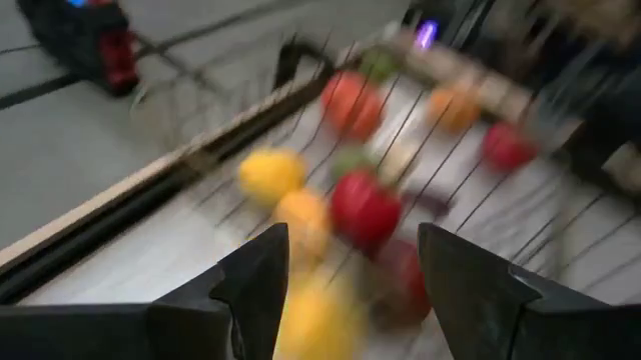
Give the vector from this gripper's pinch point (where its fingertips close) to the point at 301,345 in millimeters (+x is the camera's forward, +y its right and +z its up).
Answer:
(107, -25, -90)

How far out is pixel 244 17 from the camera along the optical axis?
2.285 m

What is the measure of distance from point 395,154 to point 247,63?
1.760 m

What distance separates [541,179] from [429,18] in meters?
1.657

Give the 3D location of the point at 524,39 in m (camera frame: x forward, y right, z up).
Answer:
(2.209, 1.381, 0.992)

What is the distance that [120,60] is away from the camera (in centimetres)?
140.1

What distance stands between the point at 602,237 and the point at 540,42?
2231 millimetres

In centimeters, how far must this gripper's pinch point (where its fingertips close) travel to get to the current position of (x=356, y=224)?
17.5

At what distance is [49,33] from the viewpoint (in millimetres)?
1416

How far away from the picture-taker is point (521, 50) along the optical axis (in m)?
2.153

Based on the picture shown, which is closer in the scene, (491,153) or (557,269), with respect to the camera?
(557,269)

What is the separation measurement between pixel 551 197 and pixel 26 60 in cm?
213.1

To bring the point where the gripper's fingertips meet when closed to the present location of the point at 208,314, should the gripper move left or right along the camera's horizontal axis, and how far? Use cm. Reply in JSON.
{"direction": "left", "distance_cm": 2.8}

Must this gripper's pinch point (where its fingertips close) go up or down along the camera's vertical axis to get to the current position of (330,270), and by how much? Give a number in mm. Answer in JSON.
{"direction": "down", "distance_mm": 60}

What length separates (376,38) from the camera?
2.019 ft

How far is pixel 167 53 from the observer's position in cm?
182.0

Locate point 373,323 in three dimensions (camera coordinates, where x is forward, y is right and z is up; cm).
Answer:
(27.9, 4.3, -12.1)

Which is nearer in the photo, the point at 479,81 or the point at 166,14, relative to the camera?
the point at 479,81

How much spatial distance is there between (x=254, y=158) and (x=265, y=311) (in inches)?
9.46

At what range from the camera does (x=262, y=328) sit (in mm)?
77

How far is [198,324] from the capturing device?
4.7 centimetres

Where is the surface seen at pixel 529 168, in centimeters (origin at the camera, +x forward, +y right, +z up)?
(48.8, 31.2, 2.3)

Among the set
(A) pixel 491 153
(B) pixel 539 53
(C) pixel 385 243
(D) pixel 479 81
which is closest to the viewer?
(C) pixel 385 243

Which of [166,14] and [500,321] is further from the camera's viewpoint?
[166,14]

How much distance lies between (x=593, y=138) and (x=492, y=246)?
0.826 feet

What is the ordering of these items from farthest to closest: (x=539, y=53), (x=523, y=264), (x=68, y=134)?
1. (x=539, y=53)
2. (x=68, y=134)
3. (x=523, y=264)

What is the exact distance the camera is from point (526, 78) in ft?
6.730
